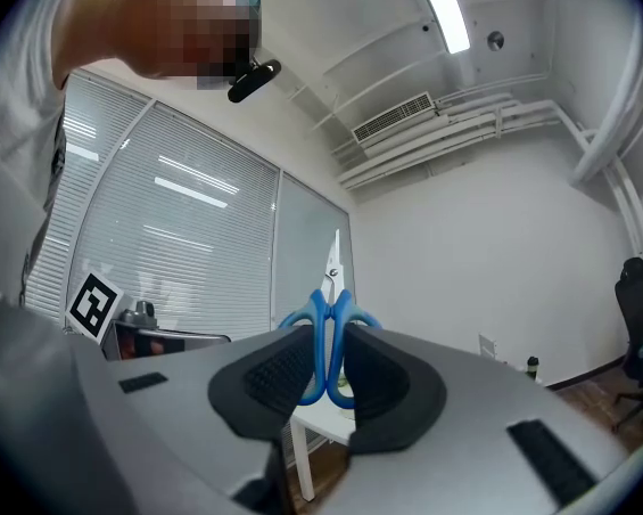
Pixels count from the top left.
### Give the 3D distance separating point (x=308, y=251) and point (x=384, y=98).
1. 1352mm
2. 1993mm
2

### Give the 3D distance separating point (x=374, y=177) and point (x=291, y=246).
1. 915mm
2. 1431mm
2

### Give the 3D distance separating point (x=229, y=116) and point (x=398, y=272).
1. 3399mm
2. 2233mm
2

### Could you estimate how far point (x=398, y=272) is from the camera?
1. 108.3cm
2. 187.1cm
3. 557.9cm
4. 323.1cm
2

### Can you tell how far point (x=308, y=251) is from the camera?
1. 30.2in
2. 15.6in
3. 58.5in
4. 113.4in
3

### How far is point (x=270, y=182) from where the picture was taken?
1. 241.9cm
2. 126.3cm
2

